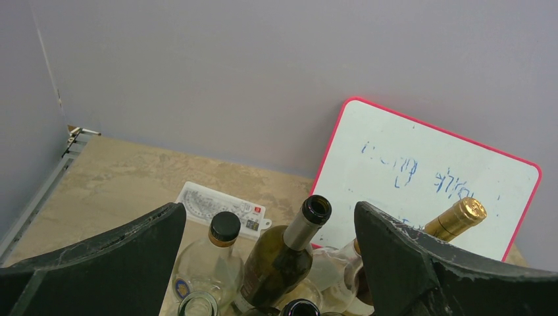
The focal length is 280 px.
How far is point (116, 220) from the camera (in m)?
0.49
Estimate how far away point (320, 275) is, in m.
0.44
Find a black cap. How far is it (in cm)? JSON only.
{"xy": [226, 222], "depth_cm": 26.9}
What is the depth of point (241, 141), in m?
0.62
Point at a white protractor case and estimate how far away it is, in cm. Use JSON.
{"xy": [206, 202], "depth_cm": 56.6}
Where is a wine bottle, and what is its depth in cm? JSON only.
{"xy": [278, 264], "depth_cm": 31.9}
